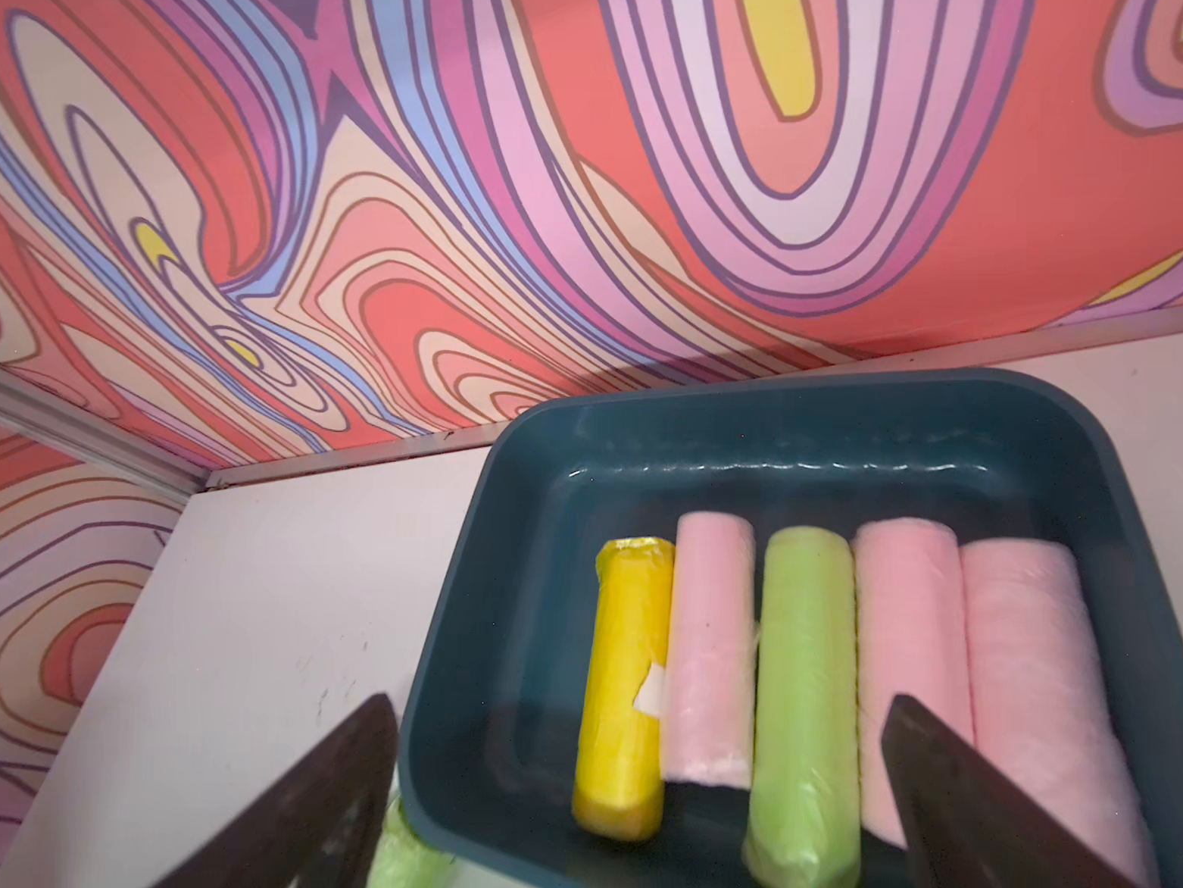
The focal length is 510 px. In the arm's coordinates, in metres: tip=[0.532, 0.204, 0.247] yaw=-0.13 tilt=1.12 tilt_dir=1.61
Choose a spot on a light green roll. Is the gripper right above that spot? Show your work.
Light green roll: at (801, 845)
Going straight down, the gripper lands at: (769, 787)
Gap right in the image ≈ 0.011 m
Gap up in the image ≈ -0.020 m
Image right, in the arm's axes = (cos(yaw), sin(yaw)) = (cos(-0.13), sin(-0.13)) = (0.992, -0.130)
Image up, in the arm's axes = (-sin(yaw), cos(yaw)) = (0.130, 0.992)
Move = gap right × image right + gap up × image up = 0.011 × (0.992, -0.130) + (-0.020) × (0.130, 0.992) = (0.008, -0.021) m
Target = tip + move = (0.532, 0.204) + (0.008, -0.021) = (0.540, 0.183) m
Distance to move = √(0.008² + (-0.021)²) = 0.022 m
Lined up (within 0.02 m)? 0.022 ≥ 0.02, so no
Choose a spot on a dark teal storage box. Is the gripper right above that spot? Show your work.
Dark teal storage box: at (983, 451)
Going straight down, the gripper lands at: (769, 787)
Gap right in the image ≈ 0.144 m
Gap up in the image ≈ 0.155 m
Image right, in the arm's axes = (cos(yaw), sin(yaw)) = (cos(-0.13), sin(-0.13)) = (0.992, -0.130)
Image up, in the arm's axes = (-sin(yaw), cos(yaw)) = (0.130, 0.992)
Move = gap right × image right + gap up × image up = 0.144 × (0.992, -0.130) + 0.155 × (0.130, 0.992) = (0.163, 0.135) m
Target = tip + move = (0.532, 0.204) + (0.163, 0.135) = (0.695, 0.339) m
Distance to move = √(0.163² + 0.135²) = 0.212 m
Lined up (within 0.02 m)? 0.212 ≥ 0.02, so no
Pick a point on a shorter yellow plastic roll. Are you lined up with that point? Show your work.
Shorter yellow plastic roll: at (619, 767)
Going straight down, the gripper lands at: (769, 787)
Gap right in the image ≈ -0.078 m
Gap up in the image ≈ 0.010 m
Image right, in the arm's axes = (cos(yaw), sin(yaw)) = (cos(-0.13), sin(-0.13)) = (0.992, -0.130)
Image up, in the arm's axes = (-sin(yaw), cos(yaw)) = (0.130, 0.992)
Move = gap right × image right + gap up × image up = -0.078 × (0.992, -0.130) + 0.010 × (0.130, 0.992) = (-0.076, 0.020) m
Target = tip + move = (0.532, 0.204) + (-0.076, 0.020) = (0.456, 0.224) m
Distance to move = √((-0.076)² + 0.020²) = 0.079 m
Lined up (within 0.02 m)? 0.079 ≥ 0.02, so no
